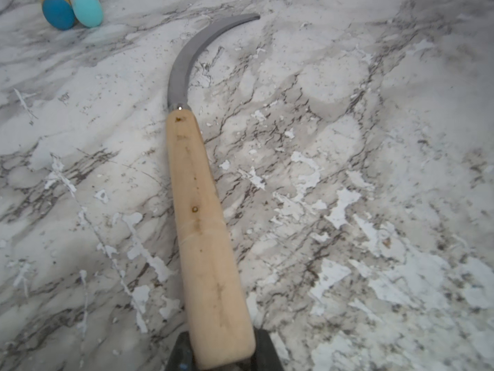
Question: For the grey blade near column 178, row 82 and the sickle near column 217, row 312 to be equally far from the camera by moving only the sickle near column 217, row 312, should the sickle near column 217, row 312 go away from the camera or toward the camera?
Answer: away from the camera

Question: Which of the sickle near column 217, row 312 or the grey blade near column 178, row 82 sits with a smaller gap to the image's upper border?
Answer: the grey blade

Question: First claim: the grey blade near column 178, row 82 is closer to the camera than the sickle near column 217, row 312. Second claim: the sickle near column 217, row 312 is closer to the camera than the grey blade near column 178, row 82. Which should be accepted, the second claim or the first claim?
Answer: the second claim

